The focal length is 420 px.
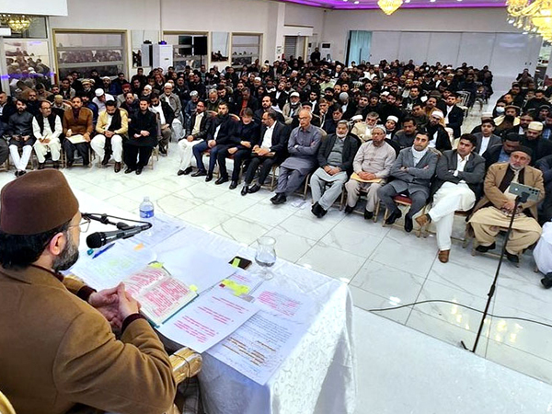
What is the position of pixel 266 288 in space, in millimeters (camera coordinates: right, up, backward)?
(-44, -358, -1857)

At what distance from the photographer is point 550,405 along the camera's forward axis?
8.00 ft

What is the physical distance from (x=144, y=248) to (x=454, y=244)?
146 inches

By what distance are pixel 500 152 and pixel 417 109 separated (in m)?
2.37

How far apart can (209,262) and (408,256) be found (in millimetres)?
2920

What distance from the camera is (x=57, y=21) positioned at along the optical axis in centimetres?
871

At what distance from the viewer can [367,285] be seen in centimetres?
378

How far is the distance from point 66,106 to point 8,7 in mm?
2137

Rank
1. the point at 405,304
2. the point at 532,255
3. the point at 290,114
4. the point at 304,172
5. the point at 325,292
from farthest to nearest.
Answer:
the point at 290,114 → the point at 304,172 → the point at 532,255 → the point at 405,304 → the point at 325,292

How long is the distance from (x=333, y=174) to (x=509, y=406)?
3318mm

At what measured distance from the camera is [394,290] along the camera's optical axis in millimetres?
3731

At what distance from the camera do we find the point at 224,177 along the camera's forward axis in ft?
20.2

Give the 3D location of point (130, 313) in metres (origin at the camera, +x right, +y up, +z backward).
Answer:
(-0.49, -0.36, -1.40)

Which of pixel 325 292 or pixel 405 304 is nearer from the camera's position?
pixel 325 292

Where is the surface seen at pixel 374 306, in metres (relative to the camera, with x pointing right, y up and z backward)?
(0.80, -0.81, -3.46)

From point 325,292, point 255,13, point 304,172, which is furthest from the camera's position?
point 255,13

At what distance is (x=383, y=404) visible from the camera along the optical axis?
7.73 feet

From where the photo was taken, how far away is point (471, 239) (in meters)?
4.82

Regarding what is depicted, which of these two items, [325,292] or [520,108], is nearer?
[325,292]

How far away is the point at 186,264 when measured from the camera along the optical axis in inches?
77.7

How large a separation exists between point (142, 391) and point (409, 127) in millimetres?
5200

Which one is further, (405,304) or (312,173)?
(312,173)

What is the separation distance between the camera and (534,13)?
6643 mm
